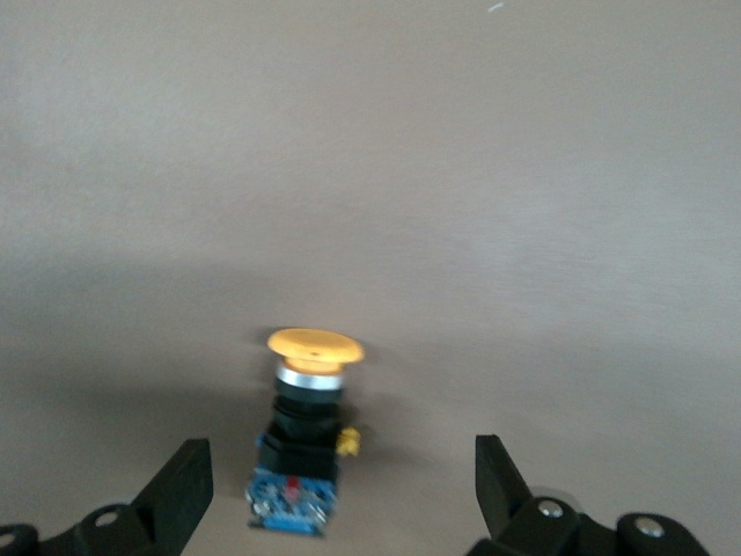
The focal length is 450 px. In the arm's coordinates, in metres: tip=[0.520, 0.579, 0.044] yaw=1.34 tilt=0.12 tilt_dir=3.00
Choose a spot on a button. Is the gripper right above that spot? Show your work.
Button: pixel (305, 436)
Going straight down, the gripper lands at: (350, 407)
Gap right in the image ~ -0.019 m
Gap up in the image ~ -0.007 m
Image right, in the arm's axes = (cos(yaw), sin(yaw)) = (cos(1.34), sin(1.34)) = (0.229, 0.973)
Image up, in the arm's axes = (-sin(yaw), cos(yaw)) = (-0.973, 0.229)
Move = gap right * image right + gap up * image up = -0.019 * (0.229, 0.973) + (-0.007) * (-0.973, 0.229) = (0.002, -0.020) m
New position = tip + move = (0.520, 0.579) + (0.002, -0.020) = (0.522, 0.559) m
Distance to move = sqrt(0.002**2 + (-0.020)**2) = 0.02010 m
Lined up (within 0.02 m)? 0.02010 >= 0.02, so no
